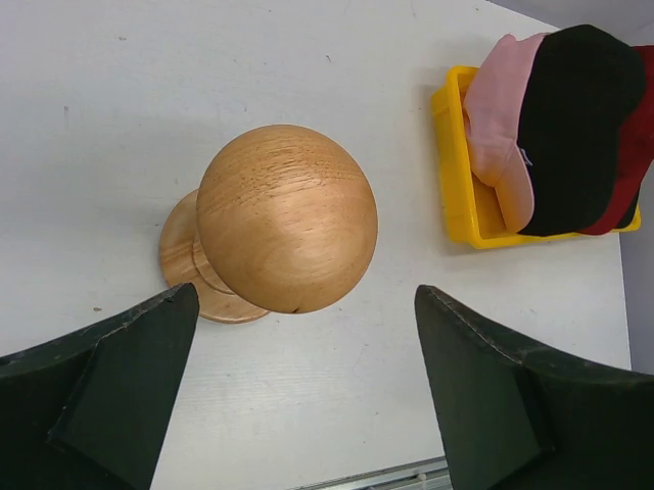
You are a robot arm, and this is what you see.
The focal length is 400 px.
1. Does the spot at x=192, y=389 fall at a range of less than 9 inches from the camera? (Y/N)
N.
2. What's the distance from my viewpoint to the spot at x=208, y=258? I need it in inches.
~9.4 inches.
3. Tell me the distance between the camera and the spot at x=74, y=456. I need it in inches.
~3.1 inches.
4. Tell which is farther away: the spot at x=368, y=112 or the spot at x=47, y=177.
The spot at x=368, y=112.
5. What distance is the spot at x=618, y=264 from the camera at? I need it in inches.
~28.7 inches.
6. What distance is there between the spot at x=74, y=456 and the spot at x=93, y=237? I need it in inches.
~14.6 inches.
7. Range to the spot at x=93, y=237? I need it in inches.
~15.7 inches.
